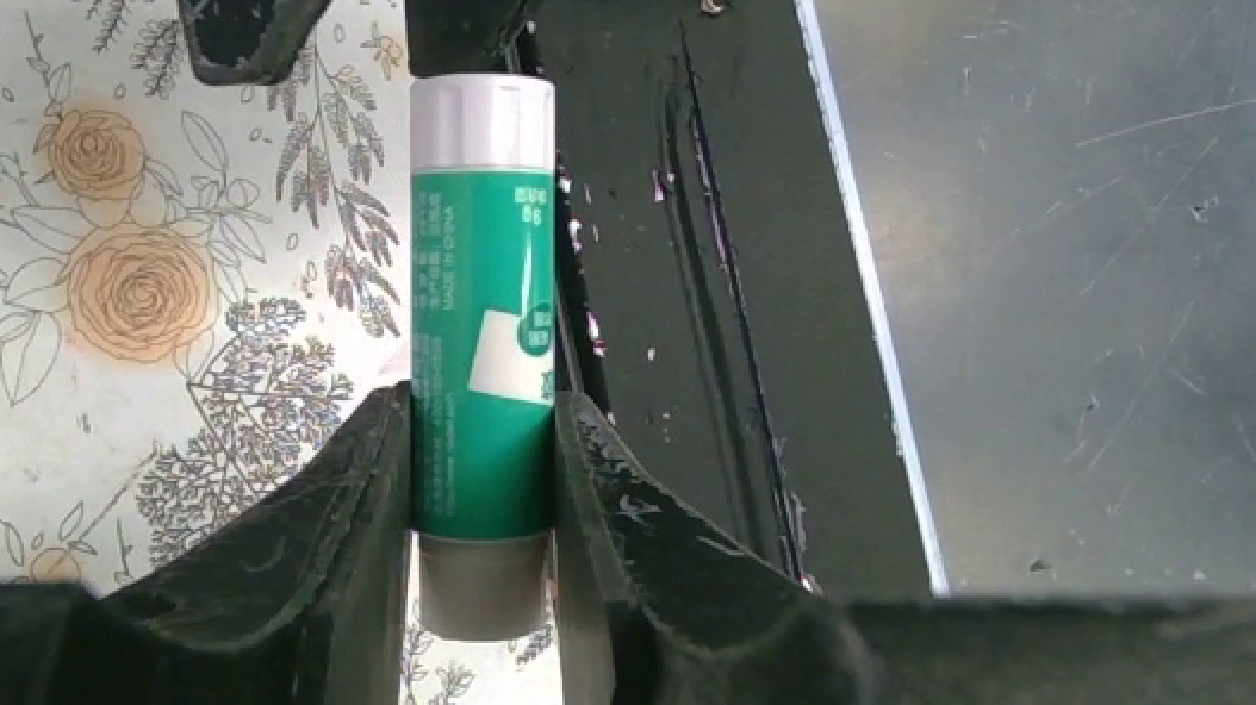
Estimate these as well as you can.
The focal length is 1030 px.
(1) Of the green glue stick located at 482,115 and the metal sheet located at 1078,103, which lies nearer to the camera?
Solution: the green glue stick
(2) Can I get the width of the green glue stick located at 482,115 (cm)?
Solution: around 1.8 centimeters
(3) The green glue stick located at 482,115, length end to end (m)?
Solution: around 0.073 meters
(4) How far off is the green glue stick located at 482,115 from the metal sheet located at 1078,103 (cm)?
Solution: around 43.2 centimeters
